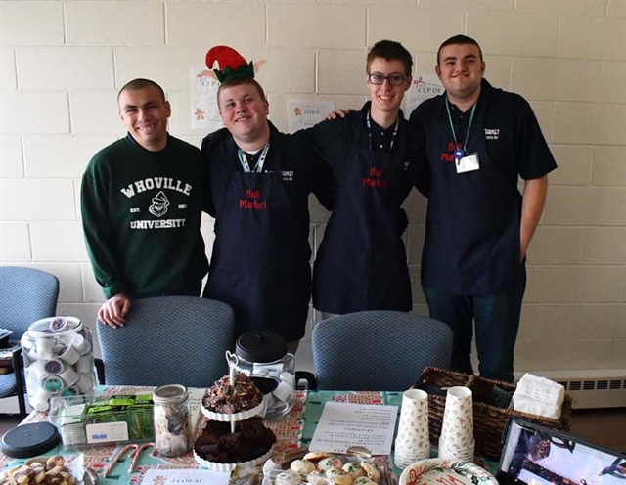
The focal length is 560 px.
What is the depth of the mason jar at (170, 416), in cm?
124.2
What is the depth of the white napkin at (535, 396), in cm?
119.6
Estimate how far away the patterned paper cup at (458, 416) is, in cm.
116.4
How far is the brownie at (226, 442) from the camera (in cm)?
117.7
